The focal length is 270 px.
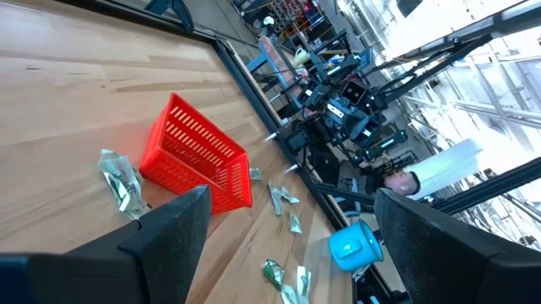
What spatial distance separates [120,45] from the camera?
0.410 meters

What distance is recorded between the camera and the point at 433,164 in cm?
223.5

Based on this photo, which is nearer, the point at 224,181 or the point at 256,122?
the point at 224,181

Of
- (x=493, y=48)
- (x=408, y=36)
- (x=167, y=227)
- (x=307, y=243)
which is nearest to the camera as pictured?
(x=167, y=227)

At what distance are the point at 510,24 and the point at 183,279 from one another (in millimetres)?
2489

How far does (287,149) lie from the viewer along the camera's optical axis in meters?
0.772

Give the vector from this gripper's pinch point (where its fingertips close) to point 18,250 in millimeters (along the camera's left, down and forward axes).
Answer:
(188, 48, 80)

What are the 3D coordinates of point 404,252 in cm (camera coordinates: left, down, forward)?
(-4.5, 3.3, 9.3)

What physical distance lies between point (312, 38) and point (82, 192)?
404.9cm

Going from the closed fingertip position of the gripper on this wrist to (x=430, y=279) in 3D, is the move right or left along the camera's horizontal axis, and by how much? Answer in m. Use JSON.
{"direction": "right", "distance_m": 0.036}

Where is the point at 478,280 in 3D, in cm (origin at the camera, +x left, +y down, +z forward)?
(-4.8, 3.0, 6.3)

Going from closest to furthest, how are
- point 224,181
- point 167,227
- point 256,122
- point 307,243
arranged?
point 167,227
point 224,181
point 307,243
point 256,122

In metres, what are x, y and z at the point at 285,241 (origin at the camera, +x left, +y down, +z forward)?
(-0.025, 0.163, 0.517)

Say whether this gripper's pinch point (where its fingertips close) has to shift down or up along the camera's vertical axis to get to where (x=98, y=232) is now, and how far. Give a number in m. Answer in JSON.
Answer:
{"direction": "down", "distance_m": 0.050}

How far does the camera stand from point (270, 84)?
203.9 cm

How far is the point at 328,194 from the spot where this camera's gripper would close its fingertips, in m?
0.724

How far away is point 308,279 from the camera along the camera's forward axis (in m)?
0.492

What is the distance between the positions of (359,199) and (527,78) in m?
3.504

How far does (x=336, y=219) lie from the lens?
834 mm

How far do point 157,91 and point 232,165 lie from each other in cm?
16.6

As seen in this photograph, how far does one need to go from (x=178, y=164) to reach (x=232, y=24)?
3.899m

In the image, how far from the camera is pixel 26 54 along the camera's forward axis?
0.898 feet

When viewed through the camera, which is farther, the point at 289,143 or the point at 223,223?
the point at 289,143

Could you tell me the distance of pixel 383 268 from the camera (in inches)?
34.96

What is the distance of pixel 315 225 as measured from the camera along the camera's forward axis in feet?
2.282

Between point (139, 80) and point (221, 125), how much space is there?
0.180m
